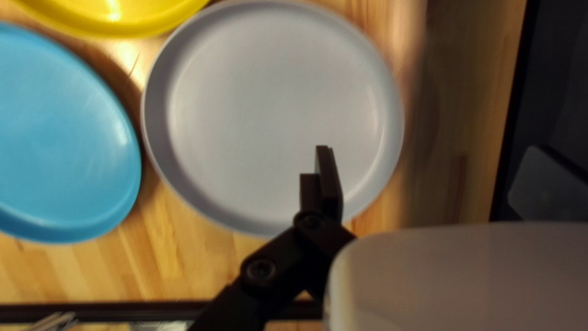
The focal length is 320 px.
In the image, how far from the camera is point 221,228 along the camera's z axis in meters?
0.39

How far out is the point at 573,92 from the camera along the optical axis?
31.3 centimetres

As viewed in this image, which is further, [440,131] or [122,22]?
[440,131]

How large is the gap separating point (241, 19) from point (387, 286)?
277 mm

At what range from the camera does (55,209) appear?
385 millimetres

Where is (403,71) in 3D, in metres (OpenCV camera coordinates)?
(0.106, -0.086, 0.305)

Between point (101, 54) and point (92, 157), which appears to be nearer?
point (101, 54)

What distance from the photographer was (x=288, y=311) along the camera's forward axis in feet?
1.39

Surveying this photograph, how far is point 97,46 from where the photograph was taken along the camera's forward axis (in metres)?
0.31

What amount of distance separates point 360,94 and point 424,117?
0.229ft

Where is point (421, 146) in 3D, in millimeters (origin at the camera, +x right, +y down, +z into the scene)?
(135, -18, 334)

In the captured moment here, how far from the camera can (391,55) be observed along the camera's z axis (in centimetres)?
30.0

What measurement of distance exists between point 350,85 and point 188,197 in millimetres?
206

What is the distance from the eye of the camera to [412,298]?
64mm

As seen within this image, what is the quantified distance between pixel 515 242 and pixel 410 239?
0.92 inches

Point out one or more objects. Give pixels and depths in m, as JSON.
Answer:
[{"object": "grey plate", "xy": [275, 110], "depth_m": 0.324}]

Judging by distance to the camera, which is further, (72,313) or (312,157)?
(72,313)

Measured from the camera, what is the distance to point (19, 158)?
361 millimetres
